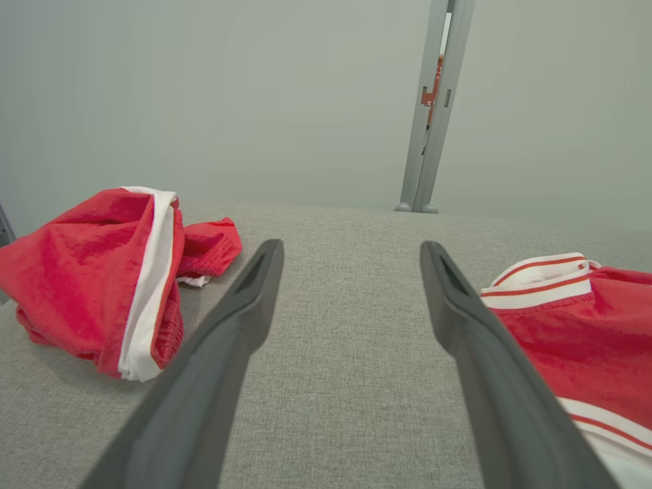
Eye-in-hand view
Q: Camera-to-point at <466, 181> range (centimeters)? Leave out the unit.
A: 74.1
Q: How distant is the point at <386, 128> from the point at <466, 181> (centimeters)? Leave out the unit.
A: 22.8
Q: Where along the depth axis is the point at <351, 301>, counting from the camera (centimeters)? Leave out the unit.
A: 28.6
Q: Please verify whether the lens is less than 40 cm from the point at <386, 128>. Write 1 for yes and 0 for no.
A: 0
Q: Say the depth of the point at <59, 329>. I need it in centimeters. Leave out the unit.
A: 19.8
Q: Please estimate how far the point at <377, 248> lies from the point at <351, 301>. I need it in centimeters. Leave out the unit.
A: 9.3
